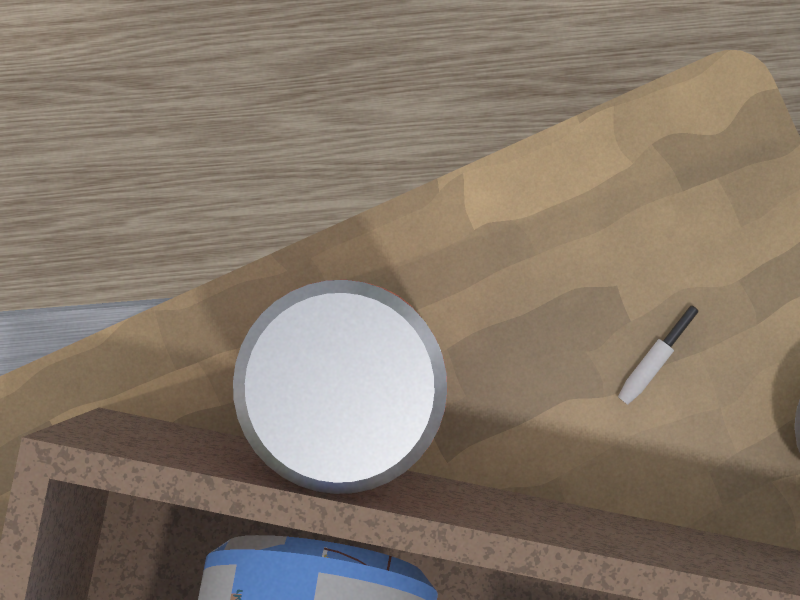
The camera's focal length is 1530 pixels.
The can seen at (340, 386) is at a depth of 46.6 cm.
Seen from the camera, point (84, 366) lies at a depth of 58.8 cm.
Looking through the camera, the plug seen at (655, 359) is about 58.0 cm away.
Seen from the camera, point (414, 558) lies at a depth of 58.5 cm.
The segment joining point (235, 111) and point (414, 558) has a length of 73.7 cm.
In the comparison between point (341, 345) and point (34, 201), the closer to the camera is point (341, 345).
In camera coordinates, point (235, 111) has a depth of 126.2 cm.
